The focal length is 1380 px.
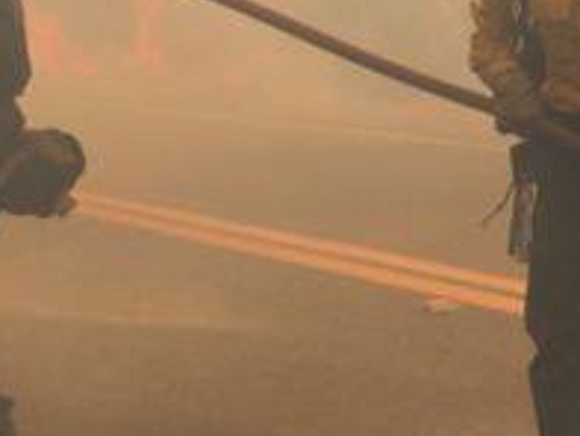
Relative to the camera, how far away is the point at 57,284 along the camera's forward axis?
7350 mm

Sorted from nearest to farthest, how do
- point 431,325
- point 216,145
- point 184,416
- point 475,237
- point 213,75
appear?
point 184,416, point 431,325, point 475,237, point 216,145, point 213,75

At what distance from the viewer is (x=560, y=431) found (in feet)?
12.5

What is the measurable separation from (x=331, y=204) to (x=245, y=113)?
4.93 m

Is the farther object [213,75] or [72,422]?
[213,75]

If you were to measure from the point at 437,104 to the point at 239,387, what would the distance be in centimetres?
1104

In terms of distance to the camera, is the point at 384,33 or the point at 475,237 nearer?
the point at 475,237

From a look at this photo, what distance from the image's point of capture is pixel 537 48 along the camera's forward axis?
3859 mm

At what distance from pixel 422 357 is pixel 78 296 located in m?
2.10

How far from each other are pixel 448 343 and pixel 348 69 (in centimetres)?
1348

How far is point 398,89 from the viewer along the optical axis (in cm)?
1782

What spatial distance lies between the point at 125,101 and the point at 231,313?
8502 millimetres

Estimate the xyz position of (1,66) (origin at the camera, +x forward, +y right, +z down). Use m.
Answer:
(4.01, -0.79, -0.42)

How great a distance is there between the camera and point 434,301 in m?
6.52

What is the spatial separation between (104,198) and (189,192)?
0.57 meters

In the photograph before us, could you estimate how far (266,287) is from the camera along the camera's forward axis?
7.05 meters

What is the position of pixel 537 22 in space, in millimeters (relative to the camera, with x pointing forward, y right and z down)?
(3791, 686, -548)

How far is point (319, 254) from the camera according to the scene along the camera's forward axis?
25.2 ft

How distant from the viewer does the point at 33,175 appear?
4.02 meters

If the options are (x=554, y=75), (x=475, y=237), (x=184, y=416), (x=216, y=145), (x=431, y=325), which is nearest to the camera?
(x=554, y=75)

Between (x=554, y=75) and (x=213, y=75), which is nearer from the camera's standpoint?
(x=554, y=75)

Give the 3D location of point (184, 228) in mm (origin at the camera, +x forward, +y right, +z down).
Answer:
(8507, -620, 59)

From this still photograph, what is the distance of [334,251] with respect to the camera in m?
7.73
